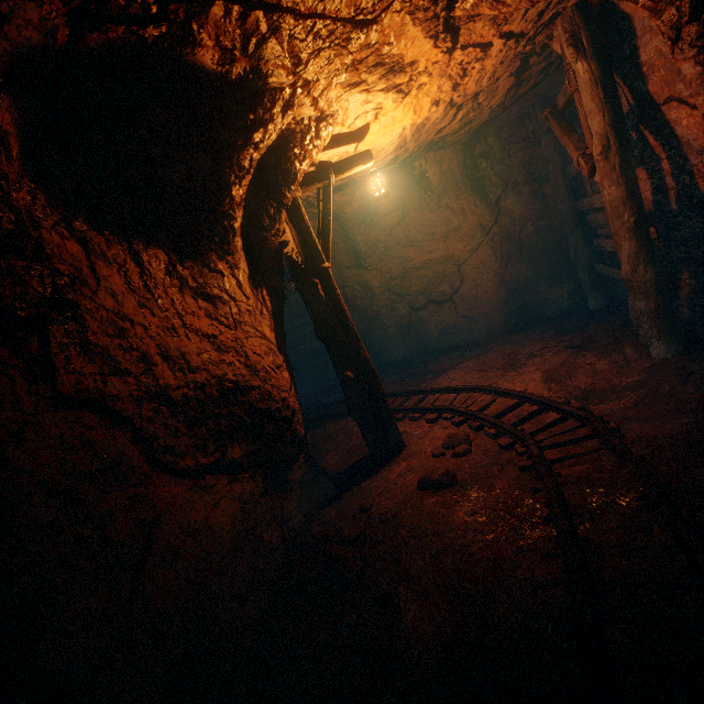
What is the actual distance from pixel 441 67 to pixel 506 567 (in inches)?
212

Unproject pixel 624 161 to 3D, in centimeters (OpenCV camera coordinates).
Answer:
(337, -236, 436)

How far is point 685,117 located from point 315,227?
265 inches

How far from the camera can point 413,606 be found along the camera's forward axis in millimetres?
2863

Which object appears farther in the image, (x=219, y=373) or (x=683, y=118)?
(x=683, y=118)

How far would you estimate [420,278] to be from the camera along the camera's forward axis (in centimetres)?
936

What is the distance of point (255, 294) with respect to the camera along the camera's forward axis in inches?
171

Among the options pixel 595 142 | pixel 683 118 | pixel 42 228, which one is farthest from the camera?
pixel 595 142

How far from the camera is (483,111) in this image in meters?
6.18

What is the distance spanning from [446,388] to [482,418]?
1594mm

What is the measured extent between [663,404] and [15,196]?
246 inches

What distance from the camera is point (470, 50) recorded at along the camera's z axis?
4.12 metres

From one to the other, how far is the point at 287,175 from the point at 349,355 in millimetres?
2470

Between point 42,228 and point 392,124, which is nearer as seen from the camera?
point 42,228

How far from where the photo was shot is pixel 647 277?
4.65 m

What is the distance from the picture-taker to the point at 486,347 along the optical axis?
326 inches

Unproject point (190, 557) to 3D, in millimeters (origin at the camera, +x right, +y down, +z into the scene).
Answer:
(-1320, 1680, 2883)

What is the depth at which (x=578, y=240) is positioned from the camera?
767 cm

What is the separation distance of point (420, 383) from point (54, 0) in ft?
24.7

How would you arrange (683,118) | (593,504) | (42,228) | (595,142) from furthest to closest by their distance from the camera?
(595,142) > (683,118) > (593,504) > (42,228)

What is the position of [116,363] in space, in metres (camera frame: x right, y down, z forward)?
(-1.83, 0.09, 2.72)

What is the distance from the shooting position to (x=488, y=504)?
3.55 meters

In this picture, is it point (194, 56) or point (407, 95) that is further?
point (407, 95)
